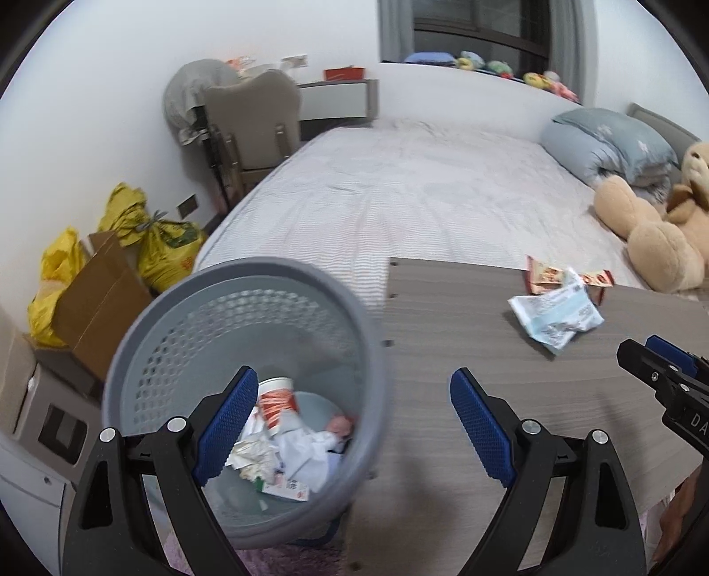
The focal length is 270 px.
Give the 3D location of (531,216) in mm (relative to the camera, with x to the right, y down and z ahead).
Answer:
(457, -208, 574)

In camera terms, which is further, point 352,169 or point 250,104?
point 250,104

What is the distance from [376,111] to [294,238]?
49.60 inches

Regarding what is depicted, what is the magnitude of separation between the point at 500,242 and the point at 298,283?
1.408ft

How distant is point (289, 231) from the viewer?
53.2 cm

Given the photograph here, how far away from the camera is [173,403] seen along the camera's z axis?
250mm

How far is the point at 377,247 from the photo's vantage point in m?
0.482

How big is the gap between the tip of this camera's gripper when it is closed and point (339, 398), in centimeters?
30.3

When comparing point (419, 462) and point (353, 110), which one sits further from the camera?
point (353, 110)

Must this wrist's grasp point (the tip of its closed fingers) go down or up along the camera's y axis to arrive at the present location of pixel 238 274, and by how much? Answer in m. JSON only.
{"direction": "up", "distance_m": 0.058}

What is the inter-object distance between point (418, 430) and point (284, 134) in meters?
1.203

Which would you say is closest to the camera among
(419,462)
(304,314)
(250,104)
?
(419,462)

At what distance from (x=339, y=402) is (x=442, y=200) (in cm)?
50.4

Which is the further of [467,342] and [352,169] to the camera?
[352,169]

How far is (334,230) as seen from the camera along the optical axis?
0.525m

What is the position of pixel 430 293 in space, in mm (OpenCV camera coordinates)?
(77, -4, 272)

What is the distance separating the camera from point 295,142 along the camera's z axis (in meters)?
1.053

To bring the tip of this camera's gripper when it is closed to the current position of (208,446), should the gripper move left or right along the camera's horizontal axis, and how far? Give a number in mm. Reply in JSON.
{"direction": "left", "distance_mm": 43}

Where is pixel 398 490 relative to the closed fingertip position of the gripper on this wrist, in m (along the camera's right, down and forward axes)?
(0.029, 0.096, 0.018)

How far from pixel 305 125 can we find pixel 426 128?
647 mm

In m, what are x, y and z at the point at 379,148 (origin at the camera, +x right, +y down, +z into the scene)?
(0.095, -0.562, 0.921)

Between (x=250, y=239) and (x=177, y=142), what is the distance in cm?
119.6

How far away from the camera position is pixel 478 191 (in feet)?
2.161

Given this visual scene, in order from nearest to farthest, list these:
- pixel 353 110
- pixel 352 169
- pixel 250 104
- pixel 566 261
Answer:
pixel 566 261 → pixel 352 169 → pixel 250 104 → pixel 353 110

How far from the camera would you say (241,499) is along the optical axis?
0.931 ft

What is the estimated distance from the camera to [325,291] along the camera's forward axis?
243 millimetres

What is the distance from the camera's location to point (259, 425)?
1.263 ft
